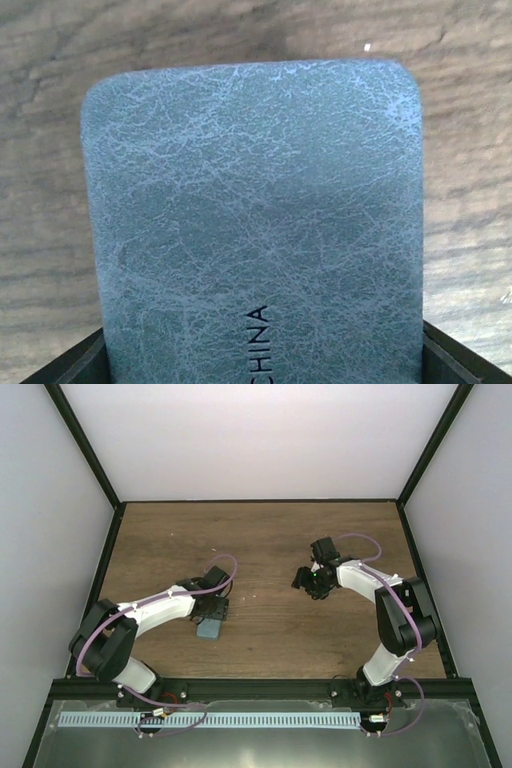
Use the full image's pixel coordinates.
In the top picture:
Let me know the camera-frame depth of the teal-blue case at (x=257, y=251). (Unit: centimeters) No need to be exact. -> 7
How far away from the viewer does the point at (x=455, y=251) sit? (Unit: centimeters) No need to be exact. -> 11
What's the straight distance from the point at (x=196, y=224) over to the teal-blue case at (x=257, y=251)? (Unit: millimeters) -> 13
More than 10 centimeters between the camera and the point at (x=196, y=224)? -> No
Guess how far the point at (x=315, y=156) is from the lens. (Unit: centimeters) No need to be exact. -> 7
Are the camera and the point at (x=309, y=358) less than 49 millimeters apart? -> No
